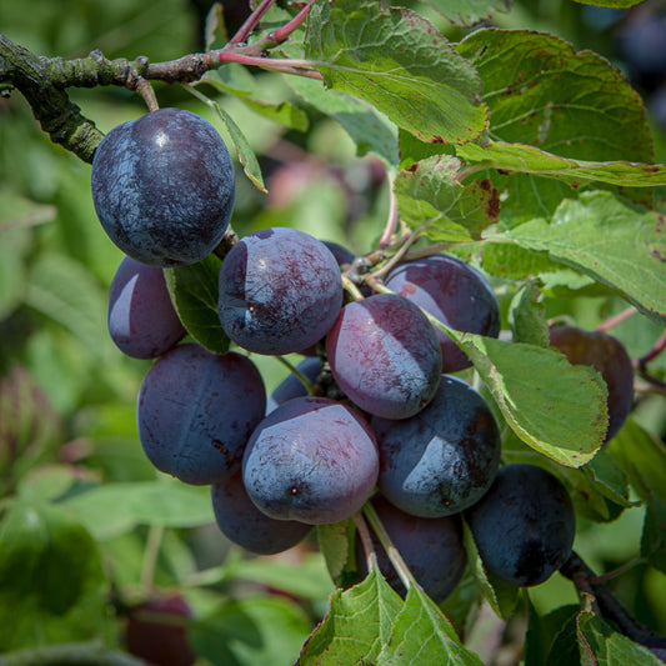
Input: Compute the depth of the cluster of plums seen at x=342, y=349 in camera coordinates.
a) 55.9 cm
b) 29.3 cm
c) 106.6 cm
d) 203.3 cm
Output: b) 29.3 cm
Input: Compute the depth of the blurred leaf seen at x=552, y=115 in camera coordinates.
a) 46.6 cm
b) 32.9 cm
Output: b) 32.9 cm
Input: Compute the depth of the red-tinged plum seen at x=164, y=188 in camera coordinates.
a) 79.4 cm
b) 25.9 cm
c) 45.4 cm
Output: b) 25.9 cm
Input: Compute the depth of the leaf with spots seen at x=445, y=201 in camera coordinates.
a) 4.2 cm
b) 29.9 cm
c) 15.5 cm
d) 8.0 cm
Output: b) 29.9 cm
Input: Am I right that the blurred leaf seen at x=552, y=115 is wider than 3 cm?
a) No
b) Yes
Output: b) Yes
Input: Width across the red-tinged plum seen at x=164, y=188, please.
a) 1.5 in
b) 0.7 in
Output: a) 1.5 in
